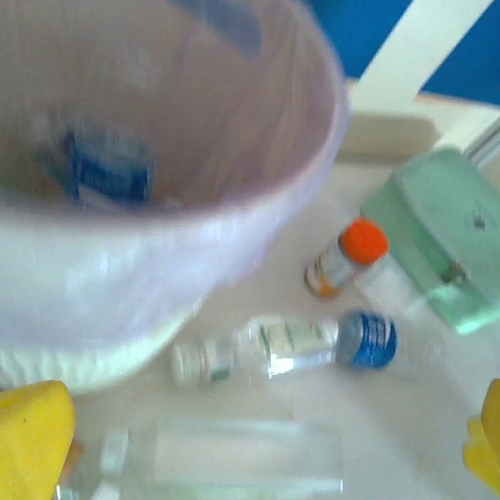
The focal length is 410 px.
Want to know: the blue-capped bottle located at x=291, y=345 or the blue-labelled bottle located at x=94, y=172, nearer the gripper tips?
blue-labelled bottle
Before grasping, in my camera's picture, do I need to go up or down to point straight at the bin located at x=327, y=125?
up
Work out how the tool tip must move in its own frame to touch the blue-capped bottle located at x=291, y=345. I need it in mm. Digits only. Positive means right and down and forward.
(+17, +187, +252)
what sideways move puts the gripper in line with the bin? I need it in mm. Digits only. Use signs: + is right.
+25
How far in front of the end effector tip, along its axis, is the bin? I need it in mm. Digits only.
137
